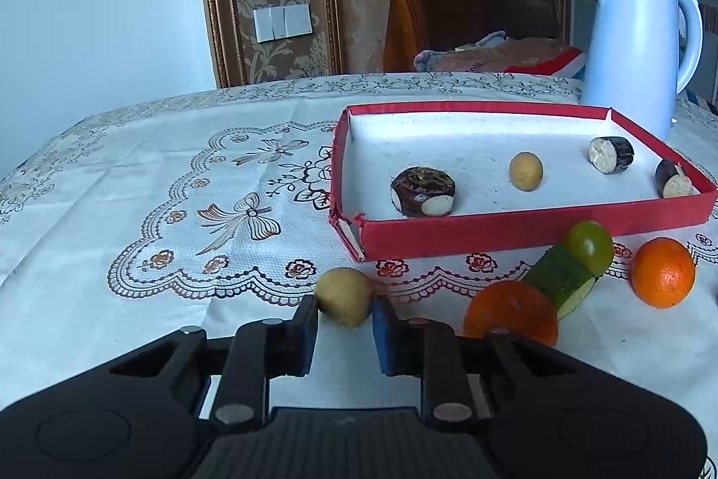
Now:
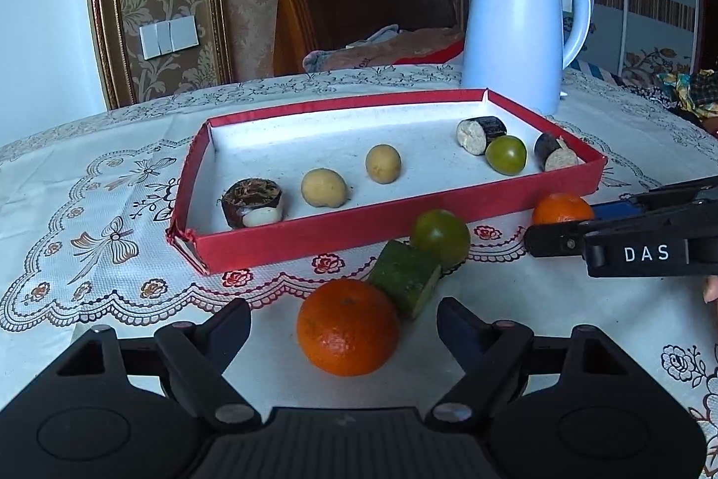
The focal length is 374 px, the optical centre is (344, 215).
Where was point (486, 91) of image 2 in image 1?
[609, 110]
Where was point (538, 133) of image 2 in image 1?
[658, 158]
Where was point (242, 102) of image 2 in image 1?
[368, 93]
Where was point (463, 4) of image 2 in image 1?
[565, 15]
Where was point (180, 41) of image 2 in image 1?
[294, 28]
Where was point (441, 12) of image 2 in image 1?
[543, 22]
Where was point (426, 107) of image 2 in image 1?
[555, 119]
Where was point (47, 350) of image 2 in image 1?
[173, 322]
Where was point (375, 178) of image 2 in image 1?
[517, 184]
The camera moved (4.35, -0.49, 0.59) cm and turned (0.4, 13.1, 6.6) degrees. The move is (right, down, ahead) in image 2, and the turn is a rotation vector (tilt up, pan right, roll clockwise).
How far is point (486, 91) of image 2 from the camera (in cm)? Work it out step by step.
Match in image 1: (609, 110)
Lens distortion: too large to triangulate
Depth by eye ≈ 39.5 cm
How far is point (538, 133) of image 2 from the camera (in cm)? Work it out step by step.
Match in image 1: (658, 158)
Lens distortion: too large to triangulate
Depth by eye ≈ 32.8 cm
